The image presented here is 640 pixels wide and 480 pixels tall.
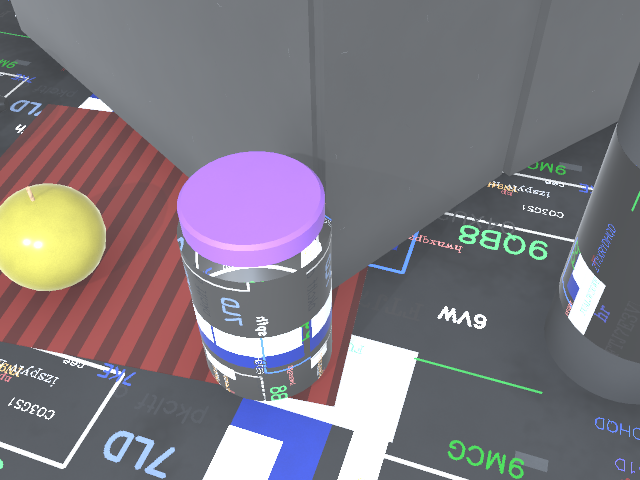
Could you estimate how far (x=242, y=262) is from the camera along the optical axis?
1.005ft

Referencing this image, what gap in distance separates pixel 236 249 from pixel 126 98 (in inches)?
12.39

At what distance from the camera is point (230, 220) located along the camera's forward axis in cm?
31.2

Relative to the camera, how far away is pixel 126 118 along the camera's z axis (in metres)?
0.587

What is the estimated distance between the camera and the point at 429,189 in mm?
467

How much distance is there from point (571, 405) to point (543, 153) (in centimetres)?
22.5

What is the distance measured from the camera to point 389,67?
362 mm

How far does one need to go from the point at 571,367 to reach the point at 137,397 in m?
0.260

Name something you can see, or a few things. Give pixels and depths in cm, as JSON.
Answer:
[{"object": "jar", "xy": [259, 272], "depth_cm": 31.2}]

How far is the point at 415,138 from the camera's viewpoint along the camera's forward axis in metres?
0.418

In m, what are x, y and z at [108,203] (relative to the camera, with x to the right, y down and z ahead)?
(-0.165, -0.028, 0.518)

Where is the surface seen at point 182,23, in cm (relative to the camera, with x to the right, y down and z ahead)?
(-8.6, -13.5, 41.4)

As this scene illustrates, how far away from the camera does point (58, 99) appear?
0.622 m

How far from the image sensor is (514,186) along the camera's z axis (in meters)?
0.525

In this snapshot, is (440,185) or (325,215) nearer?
(325,215)

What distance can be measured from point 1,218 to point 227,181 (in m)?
0.177

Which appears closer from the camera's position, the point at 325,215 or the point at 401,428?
the point at 325,215

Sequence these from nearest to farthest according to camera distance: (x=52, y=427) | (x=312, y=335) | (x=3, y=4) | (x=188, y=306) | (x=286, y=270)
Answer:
1. (x=286, y=270)
2. (x=312, y=335)
3. (x=52, y=427)
4. (x=188, y=306)
5. (x=3, y=4)
